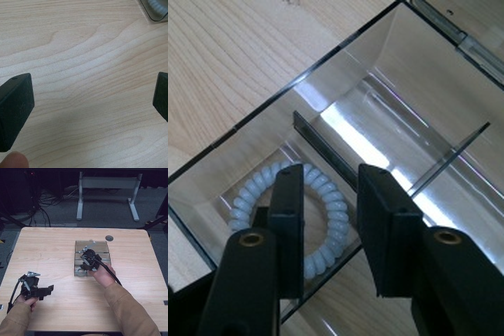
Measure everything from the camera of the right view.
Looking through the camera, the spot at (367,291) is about 13.7 cm away.
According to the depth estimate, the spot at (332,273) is 13.5 cm from the camera.
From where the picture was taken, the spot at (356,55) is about 13.5 cm away.
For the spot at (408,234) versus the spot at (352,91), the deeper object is the spot at (352,91).
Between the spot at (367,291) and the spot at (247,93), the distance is 11.5 cm.
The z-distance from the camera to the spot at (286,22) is 17.3 cm.
